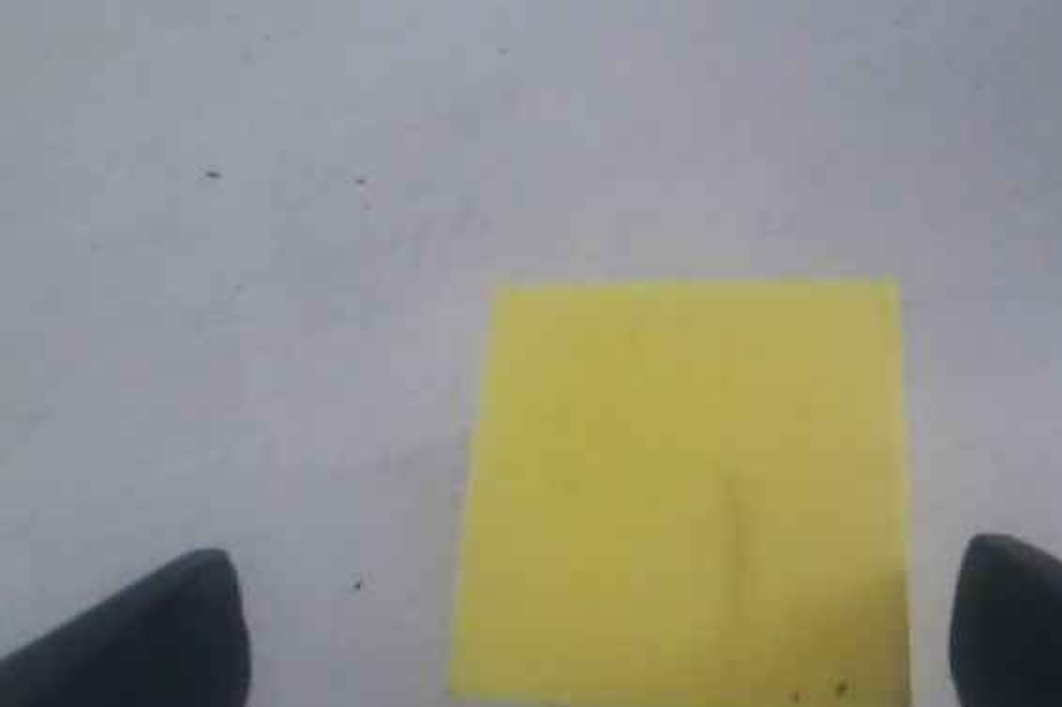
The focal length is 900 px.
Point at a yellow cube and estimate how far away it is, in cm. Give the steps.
Pixel: (685, 520)
Opposite edges: (468, 504), (905, 504)
Size in pixels = 905 - 468 = 437 px
Actual size ≈ 5.8 cm
Depth = focal length × actual size / size in pixels = 900 × 5.8 / 437 = 11.9 cm
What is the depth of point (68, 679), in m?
0.08
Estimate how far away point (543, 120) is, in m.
0.22
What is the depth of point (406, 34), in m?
0.24
